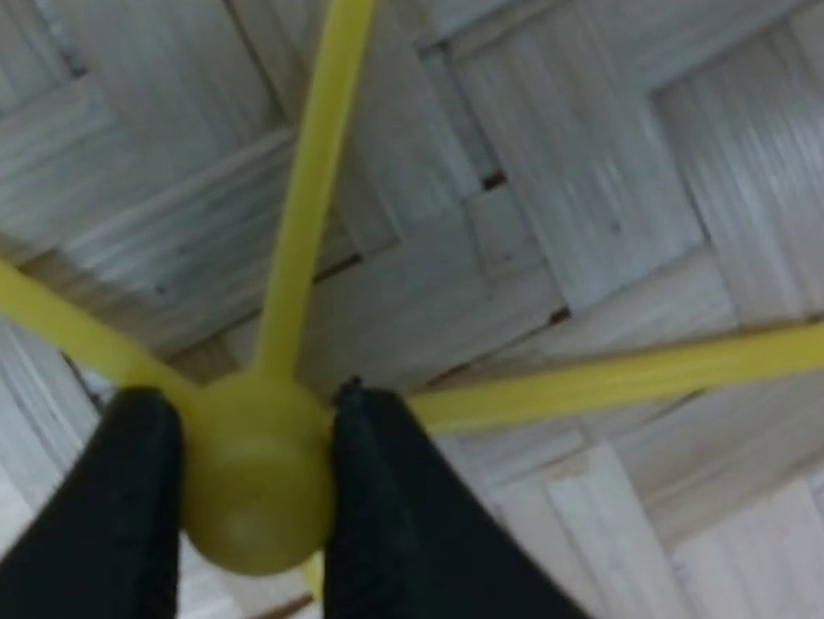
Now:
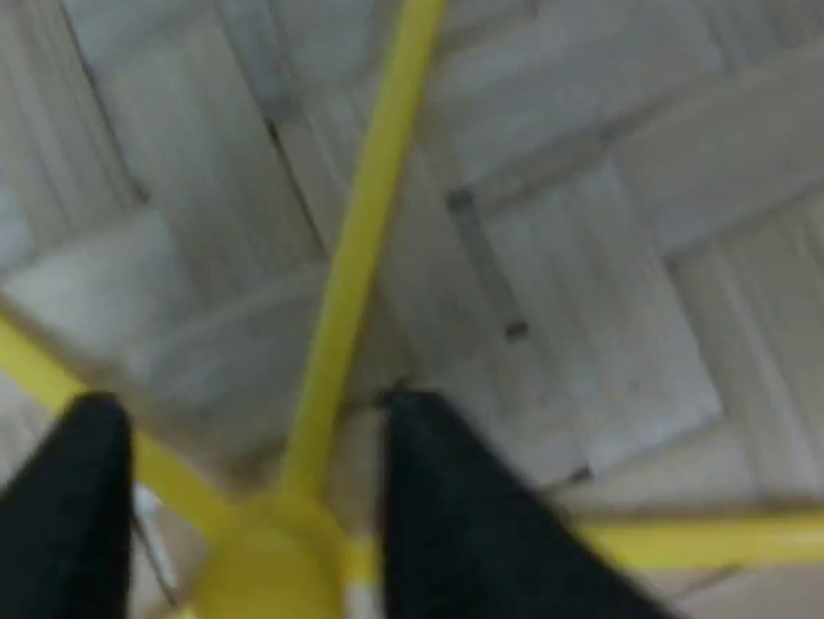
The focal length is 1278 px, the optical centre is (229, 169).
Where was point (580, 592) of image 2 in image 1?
on the gripper
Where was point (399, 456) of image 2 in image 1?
on the gripper
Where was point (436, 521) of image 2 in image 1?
on the gripper
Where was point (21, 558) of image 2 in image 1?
on the gripper
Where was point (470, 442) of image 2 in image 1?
on the gripper
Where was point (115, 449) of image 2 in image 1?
on the gripper
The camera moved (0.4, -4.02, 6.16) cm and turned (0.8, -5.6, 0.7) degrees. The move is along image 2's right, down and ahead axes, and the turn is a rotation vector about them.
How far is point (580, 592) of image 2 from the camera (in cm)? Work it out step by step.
Same point in image 1: it moves with the camera, so can't triangulate
Depth by eye ≈ 8.2 cm
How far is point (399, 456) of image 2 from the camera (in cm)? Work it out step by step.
Same point in image 1: it moves with the camera, so can't triangulate
Depth by eye ≈ 10.5 cm
